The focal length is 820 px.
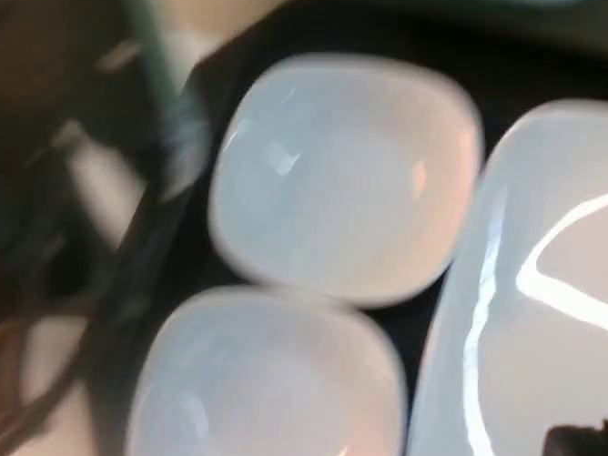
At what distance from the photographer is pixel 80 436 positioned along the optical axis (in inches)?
16.91

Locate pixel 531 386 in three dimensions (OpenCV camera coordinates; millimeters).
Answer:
(107, 75, 387)

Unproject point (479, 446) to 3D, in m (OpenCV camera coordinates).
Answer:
(0.082, 0.103, 0.385)

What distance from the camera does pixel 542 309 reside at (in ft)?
1.296

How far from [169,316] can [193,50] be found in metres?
0.153

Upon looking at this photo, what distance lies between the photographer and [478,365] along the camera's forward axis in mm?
394

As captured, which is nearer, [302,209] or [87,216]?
[87,216]

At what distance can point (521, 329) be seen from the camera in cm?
39.4

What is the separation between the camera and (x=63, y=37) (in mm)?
241

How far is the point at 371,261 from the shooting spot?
0.413 m

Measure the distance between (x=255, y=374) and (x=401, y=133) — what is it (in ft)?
0.473

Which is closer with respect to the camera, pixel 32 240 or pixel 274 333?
pixel 32 240

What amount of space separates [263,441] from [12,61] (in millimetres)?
235

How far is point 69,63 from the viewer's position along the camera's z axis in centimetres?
24.9

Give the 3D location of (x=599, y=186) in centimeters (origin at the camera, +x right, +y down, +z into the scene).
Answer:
(14.3, -2.0, 40.3)

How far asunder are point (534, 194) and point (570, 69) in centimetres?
6.8

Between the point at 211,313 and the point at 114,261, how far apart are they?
0.346 feet

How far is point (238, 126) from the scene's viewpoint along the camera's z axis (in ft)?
1.421

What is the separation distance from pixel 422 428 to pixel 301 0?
0.782 feet

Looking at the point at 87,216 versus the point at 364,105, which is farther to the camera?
the point at 364,105

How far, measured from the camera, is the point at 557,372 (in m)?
0.386
